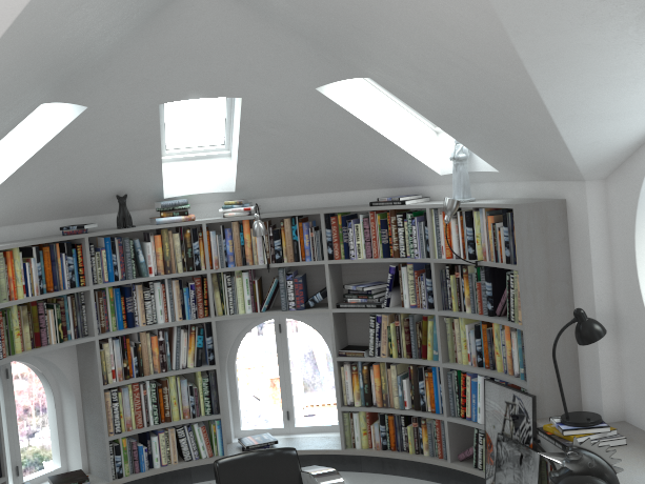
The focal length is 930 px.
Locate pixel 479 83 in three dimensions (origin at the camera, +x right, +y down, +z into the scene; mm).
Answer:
(786, -797, 4705)

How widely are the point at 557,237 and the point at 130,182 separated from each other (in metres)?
3.15

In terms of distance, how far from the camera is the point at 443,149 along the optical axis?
6817 millimetres

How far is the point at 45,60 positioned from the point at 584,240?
3.37 meters

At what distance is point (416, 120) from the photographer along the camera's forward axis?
22.0 ft

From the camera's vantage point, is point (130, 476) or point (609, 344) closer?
point (609, 344)

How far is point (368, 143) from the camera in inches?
265

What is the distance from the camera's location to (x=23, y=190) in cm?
642

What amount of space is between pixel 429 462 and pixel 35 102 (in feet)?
12.7

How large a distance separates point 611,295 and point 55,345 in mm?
3815

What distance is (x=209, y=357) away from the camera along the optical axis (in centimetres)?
737

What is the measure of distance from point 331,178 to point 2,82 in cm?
365

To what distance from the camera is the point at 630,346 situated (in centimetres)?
564

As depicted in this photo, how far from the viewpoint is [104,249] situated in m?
6.99

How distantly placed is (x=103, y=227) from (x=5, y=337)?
1272 mm

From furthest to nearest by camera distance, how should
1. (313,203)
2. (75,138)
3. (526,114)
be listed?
(313,203) → (75,138) → (526,114)

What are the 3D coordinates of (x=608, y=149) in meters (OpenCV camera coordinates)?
(1.58, -0.51, 5.23)

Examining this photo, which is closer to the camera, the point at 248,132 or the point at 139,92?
the point at 139,92

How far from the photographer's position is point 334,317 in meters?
7.29

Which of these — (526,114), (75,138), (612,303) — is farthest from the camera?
(75,138)

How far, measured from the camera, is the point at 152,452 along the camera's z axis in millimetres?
7262

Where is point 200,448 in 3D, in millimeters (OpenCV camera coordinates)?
(-966, 1631, 7394)

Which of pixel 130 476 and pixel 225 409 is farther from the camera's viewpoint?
pixel 225 409
